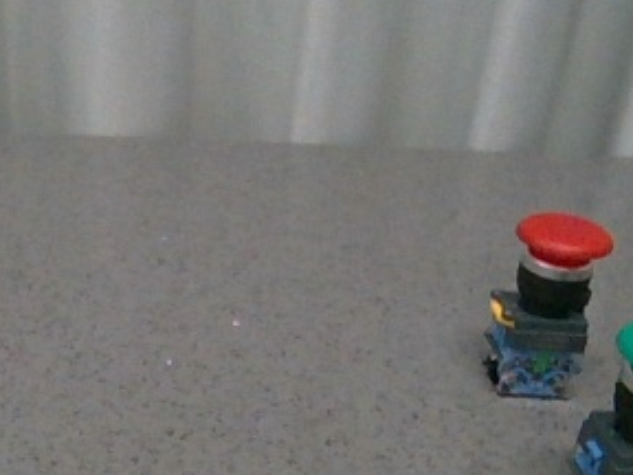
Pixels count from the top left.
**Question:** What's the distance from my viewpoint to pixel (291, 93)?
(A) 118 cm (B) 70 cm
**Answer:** B

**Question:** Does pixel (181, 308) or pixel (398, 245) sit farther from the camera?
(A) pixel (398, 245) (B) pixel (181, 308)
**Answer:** A

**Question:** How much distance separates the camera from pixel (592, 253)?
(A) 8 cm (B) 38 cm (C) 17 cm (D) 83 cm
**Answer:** B

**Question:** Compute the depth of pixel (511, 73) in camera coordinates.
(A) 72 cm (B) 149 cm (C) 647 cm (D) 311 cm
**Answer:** A

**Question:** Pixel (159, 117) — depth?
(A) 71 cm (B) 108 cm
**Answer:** A

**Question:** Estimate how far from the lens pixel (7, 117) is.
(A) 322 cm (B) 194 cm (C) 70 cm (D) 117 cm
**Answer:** C

